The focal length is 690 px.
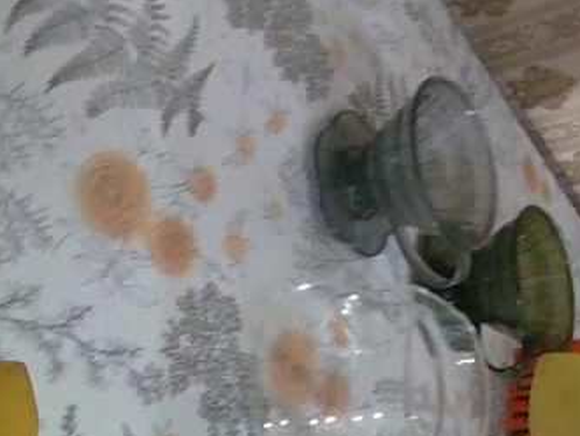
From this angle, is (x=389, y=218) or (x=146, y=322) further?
(x=389, y=218)

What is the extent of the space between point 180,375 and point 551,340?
290mm

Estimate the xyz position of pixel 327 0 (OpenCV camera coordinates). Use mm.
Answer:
(27, -156, 479)

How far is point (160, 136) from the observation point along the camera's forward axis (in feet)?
1.127

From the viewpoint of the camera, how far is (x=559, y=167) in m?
0.826

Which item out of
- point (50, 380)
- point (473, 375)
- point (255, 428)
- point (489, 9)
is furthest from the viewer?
point (489, 9)

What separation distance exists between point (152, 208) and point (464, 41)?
0.432 m

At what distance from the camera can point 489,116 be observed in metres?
0.670

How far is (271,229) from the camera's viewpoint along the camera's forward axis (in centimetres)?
39.8

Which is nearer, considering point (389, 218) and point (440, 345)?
point (389, 218)

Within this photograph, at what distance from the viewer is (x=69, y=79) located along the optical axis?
12.01 inches

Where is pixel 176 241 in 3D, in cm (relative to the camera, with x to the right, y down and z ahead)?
(-5.6, 1.1, 34.2)

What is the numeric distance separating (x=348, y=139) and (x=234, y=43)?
0.345ft

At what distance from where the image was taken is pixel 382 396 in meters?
0.459

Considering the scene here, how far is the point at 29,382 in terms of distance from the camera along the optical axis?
0.094 meters

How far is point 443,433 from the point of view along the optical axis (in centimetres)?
51.0

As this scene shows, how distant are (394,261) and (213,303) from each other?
0.179m

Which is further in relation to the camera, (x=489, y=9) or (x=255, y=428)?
(x=489, y=9)

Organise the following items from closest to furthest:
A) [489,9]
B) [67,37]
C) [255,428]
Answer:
1. [67,37]
2. [255,428]
3. [489,9]

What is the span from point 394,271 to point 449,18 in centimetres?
27.6

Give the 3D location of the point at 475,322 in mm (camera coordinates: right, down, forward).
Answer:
(132, 73, 503)

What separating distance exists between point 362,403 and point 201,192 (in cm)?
17.7

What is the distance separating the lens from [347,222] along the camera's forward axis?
43.8 centimetres
